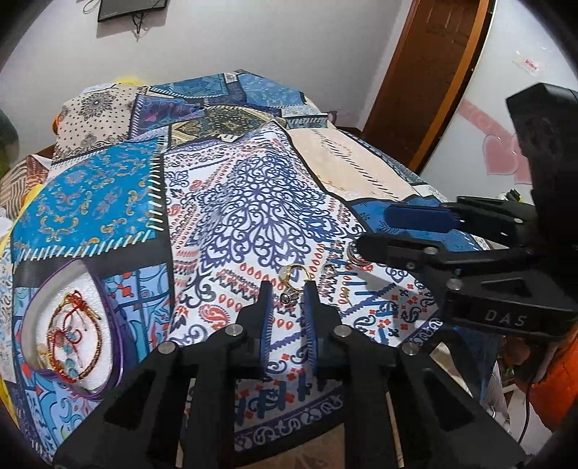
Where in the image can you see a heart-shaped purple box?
(69, 324)

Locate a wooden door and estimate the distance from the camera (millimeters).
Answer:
(430,73), 1159 millimeters

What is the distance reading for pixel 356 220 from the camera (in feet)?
0.589

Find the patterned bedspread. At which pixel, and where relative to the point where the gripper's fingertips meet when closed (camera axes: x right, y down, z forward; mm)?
(252, 202), offset (-27, -57, 31)

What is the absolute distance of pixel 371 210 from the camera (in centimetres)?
19.3

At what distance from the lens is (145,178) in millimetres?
206

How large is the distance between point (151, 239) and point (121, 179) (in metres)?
0.102

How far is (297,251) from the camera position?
0.480ft

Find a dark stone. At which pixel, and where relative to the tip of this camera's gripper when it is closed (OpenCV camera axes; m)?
[286,297], offset (-0.001, 0.003, -0.007)

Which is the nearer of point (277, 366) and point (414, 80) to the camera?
point (277, 366)

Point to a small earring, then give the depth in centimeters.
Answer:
(330, 268), 14.4 centimeters

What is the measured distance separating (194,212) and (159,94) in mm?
525

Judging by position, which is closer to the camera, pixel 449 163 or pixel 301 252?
pixel 301 252

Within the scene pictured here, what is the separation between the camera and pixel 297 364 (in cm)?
9.4

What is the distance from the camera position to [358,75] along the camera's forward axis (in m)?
1.569

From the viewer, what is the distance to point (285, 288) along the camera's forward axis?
12.8 centimetres

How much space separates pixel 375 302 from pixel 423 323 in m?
0.034

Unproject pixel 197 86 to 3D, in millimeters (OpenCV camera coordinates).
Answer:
(-304, -483, 568)

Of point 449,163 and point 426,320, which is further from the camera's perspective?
point 449,163

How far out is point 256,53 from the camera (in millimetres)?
1082

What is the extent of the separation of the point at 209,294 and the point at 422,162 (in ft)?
4.321

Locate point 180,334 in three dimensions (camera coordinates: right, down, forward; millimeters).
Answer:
(-57, 53, 97)
